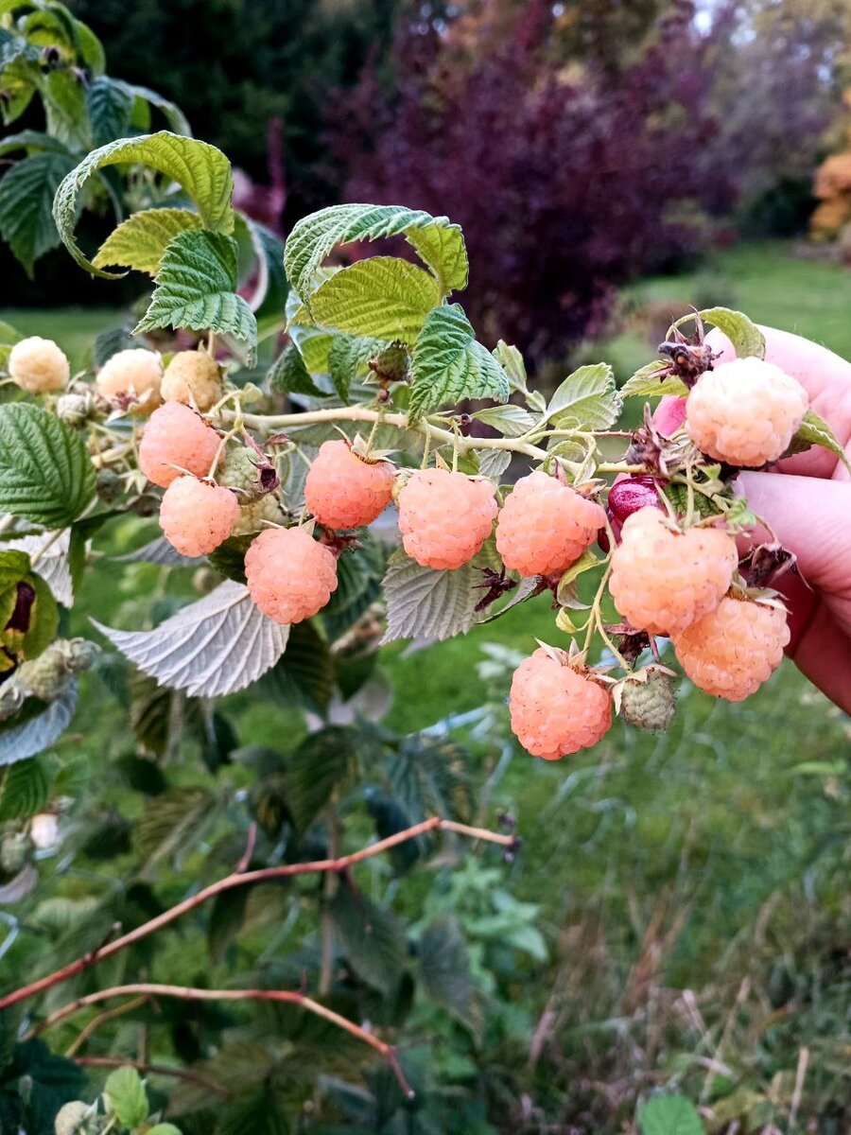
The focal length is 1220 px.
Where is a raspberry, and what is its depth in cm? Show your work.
Pixel: (669, 572)
Opposite edges: (609, 585), (738, 557)
Size in pixels = √((738 - 609)² + (585 - 557)²) = 132 px
Physical size ≈ 2.1 cm
Distance from the camera = focal length · physical size / size in pixels = 1220 · 2.1 / 132 = 19.4 cm
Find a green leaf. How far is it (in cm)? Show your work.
Pixel: (374, 227)
Opposite edges: (288, 240), (463, 243)
Size in pixels = √((463 - 288)² + (243 - 240)²) = 175 px
Physical size ≈ 3.1 cm
Distance from the camera = focal length · physical size / size in pixels = 1220 · 3.1 / 175 = 21.6 cm
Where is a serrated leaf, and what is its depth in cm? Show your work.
Pixel: (206, 643)
Opposite edges: (123, 653), (288, 632)
Size in pixels = √((288 - 123)² + (653 - 632)²) = 166 px
Physical size ≈ 3.6 cm
Distance from the camera = focal length · physical size / size in pixels = 1220 · 3.6 / 166 = 26.5 cm
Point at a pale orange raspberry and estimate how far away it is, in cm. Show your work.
Pixel: (556, 706)
Opposite edges: (528, 657), (582, 748)
Size in pixels = √((582 - 528)² + (748 - 657)²) = 106 px
Physical size ≈ 1.8 cm
Distance from the camera = focal length · physical size / size in pixels = 1220 · 1.8 / 106 = 20.7 cm
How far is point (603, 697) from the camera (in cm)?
21.1
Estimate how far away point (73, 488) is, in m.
0.26
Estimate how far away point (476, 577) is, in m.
0.24
